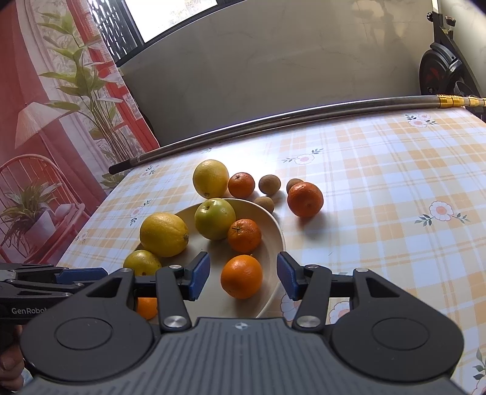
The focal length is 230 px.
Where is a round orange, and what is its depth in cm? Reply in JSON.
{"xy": [242, 276], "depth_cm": 17.7}
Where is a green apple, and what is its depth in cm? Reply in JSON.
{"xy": [215, 215], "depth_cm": 24.5}
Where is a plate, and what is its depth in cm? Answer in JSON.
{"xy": [213, 302], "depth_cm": 20.0}
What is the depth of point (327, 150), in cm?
33.6
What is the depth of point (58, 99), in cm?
61.8
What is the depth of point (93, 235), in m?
0.40
